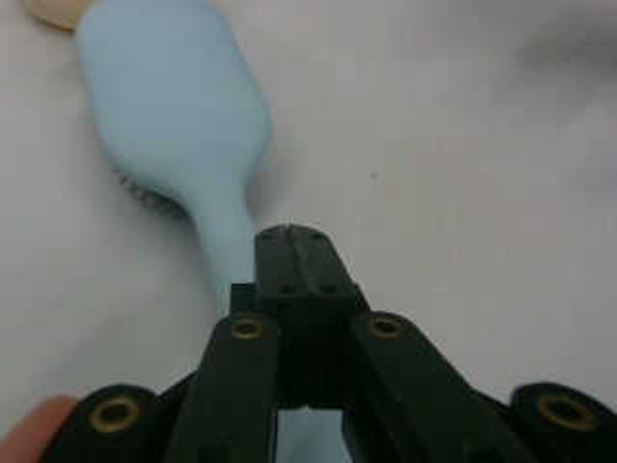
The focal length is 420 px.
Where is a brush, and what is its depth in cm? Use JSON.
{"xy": [178, 107], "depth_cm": 16.9}
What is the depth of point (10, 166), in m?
0.194
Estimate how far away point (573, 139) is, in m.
0.242
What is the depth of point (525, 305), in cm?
18.1
